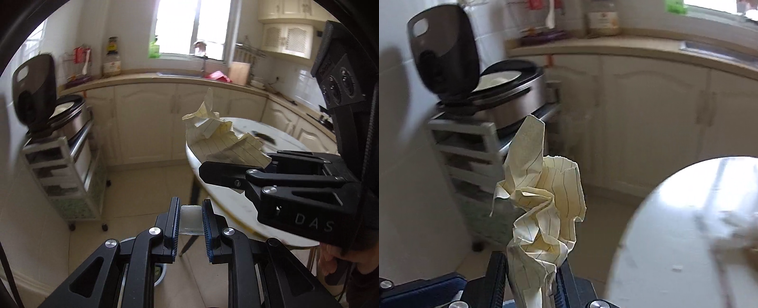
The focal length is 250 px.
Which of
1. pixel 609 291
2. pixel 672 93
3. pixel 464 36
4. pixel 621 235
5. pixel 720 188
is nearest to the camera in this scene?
pixel 609 291

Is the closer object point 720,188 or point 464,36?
point 720,188

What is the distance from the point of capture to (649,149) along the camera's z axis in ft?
3.57

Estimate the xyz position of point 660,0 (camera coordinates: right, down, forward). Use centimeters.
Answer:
(55.9, -89.9, 120.2)

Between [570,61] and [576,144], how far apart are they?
40.5 cm

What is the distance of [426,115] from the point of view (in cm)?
79.4

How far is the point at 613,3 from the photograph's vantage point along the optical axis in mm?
1278

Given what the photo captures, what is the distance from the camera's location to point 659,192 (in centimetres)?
33.1

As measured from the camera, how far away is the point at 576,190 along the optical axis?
11.9cm

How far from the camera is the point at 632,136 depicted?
1095mm

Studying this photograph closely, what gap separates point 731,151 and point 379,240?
1.38m

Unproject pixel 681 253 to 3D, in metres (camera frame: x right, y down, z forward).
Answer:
(0.128, 0.101, 0.243)

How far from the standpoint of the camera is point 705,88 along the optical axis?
2.768 ft

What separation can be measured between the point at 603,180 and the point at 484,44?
2.862 ft

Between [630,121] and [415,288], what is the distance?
3.423 ft

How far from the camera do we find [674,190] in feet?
1.09

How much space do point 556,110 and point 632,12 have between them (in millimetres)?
858

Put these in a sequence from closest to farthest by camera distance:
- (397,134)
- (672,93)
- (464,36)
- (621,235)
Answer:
(464,36) → (397,134) → (672,93) → (621,235)

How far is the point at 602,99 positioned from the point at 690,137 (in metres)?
0.40

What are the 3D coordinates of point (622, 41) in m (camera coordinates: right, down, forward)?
(0.258, -0.514, 1.060)

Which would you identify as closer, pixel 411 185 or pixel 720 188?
pixel 720 188

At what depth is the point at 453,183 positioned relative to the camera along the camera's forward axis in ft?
3.08

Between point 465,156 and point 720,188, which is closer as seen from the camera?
point 720,188
